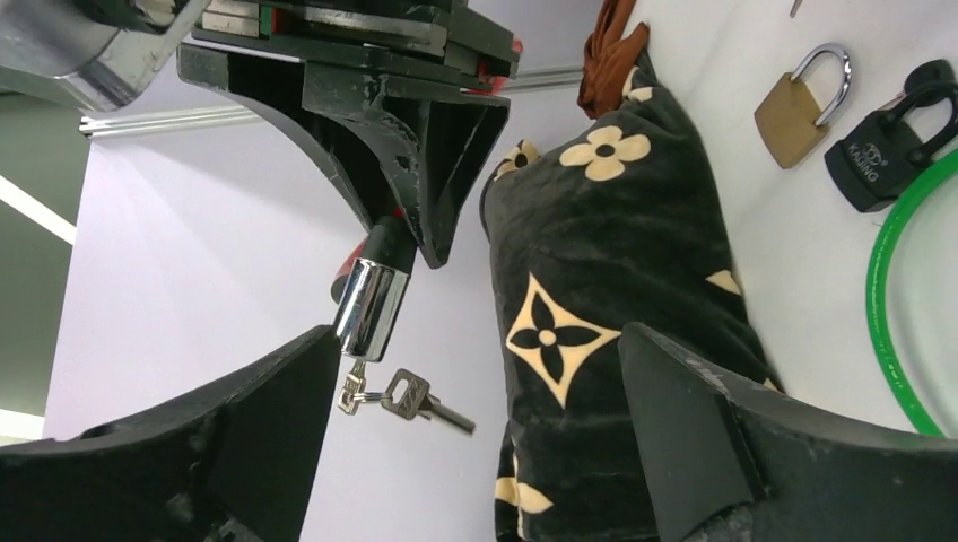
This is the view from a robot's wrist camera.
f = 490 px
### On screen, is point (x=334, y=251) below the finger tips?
No

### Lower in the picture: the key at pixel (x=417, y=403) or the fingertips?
The key at pixel (x=417, y=403)

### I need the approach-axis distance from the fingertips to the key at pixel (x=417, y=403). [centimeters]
Approximately 0.6 centimeters

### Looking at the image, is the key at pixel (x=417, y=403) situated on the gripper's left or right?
Left

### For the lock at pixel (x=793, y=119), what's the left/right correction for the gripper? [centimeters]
Right by 26.7 centimeters

